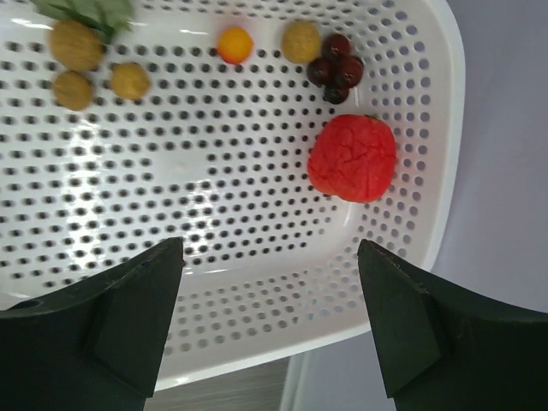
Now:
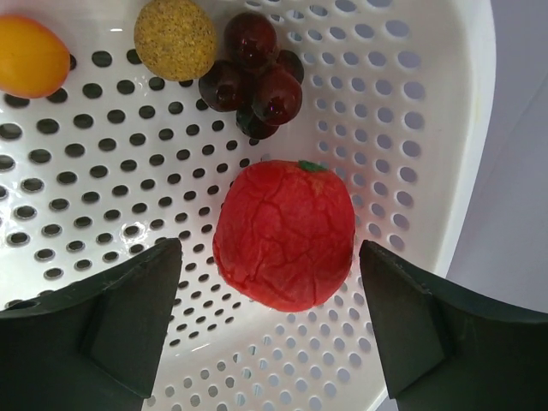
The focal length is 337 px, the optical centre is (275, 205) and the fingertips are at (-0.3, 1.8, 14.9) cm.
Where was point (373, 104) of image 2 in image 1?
[403, 77]
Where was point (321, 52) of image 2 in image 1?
[374, 54]
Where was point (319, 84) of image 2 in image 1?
[372, 75]
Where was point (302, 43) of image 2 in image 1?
[363, 50]
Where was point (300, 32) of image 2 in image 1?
[363, 44]
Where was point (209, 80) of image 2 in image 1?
[313, 66]
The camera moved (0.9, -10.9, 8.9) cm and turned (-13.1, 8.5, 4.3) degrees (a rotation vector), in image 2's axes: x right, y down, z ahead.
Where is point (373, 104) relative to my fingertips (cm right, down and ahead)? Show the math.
Same point in image 1: (403, 77)
Lens distortion: small
With the camera's turn undone = (403, 77) rotated by (13.1, -8.5, -4.3) degrees = (347, -22)
Disparity in y = -22 - 104 = -126 px
Pixels from centre = -22 - 205 = -227 px
Depth = (focal length · move down - pixels from centre · move ahead) / disparity = (337 · (-10.9) - (-227) · 8.9) / (-126) = (-3673.3 - (-2020.3)) / (-126) = -1653 / (-126) = 13.1 cm
Right of the camera = (x - centre x) · depth / focal length = (373 - 275) · 13.1 / 337 = 3.8 cm
Down from the camera = (y - centre y) · depth / focal length = (104 - 205) · 13.1 / 337 = -3.9 cm
From the fingertips = (right, down, depth) - fingertips = (3.8, -3.9, 13.1) - (-0.3, 1.8, 14.9) = (4.1, -5.7, -1.8) cm
Would closing now pinch that exact spot? no
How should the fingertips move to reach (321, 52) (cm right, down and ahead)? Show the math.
Same point in image 1: (374, 54)
Lens distortion: small
With the camera's turn undone = (374, 54) rotated by (13.1, -8.5, -4.3) degrees = (316, -50)
Disparity in y = -50 - 52 = -102 px
Pixels from centre = -50 - 205 = -255 px
Depth = (focal length · move down - pixels from centre · move ahead) / disparity = (337 · (-10.9) - (-255) · 8.9) / (-102) = (-3673.3 - (-2269.5)) / (-102) = -1403.8 / (-102) = 13.8 cm
Right of the camera = (x - centre x) · depth / focal length = (321 - 275) · 13.8 / 337 = 1.9 cm
Down from the camera = (y - centre y) · depth / focal length = (52 - 205) · 13.8 / 337 = -6.3 cm
From the fingertips = (right, down, depth) - fingertips = (1.9, -6.3, 13.8) - (-0.3, 1.8, 14.9) = (2.2, -8.1, -1.1) cm
Would closing now pinch that exact spot? no
